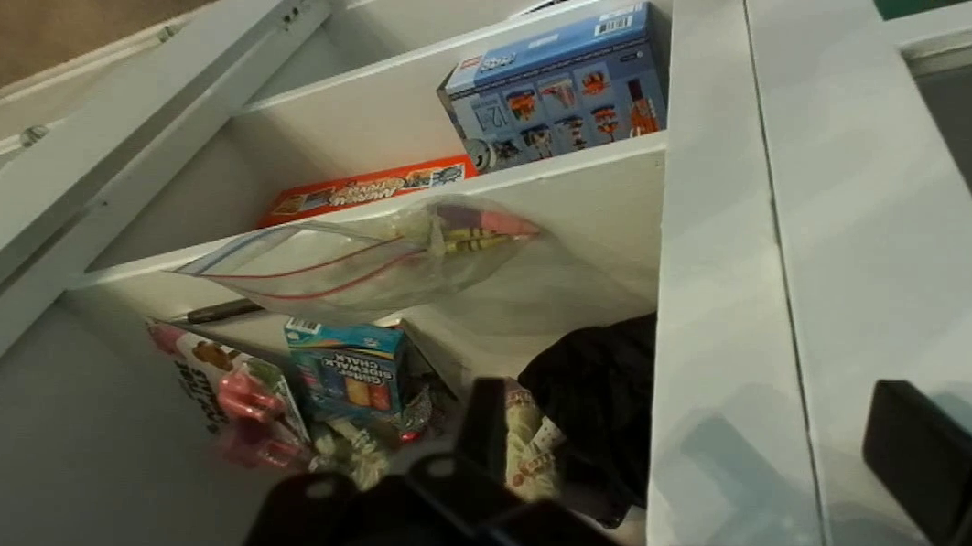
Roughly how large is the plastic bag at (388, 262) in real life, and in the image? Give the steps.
Physical size ~ 17.5 cm
Edges: (233, 289), (529, 238)
Size in pixels = sqrt((529 - 233)**2 + (289 - 238)**2) = 300 px
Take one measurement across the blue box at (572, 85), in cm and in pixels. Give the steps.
Physical size ~ 19.7 cm
Edges: (449, 116), (655, 65)
Size in pixels = sqrt((655 - 449)**2 + (116 - 65)**2) = 212 px
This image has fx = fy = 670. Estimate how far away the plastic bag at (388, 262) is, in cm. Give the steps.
Distance from the camera = focal length * physical size / size in pixels = 670 * 17.5 / 300 = 39.1 cm
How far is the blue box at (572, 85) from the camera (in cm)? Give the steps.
Distance from the camera = focal length * physical size / size in pixels = 670 * 19.7 / 212 = 62.3 cm
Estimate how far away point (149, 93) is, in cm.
64.8
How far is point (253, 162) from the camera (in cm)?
77.5
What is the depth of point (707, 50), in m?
0.39
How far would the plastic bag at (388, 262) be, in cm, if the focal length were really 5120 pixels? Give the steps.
Distance from the camera = focal length * physical size / size in pixels = 5120 * 17.5 / 300 = 298.7 cm
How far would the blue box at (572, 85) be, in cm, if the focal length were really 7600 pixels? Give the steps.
Distance from the camera = focal length * physical size / size in pixels = 7600 * 19.7 / 212 = 706.2 cm
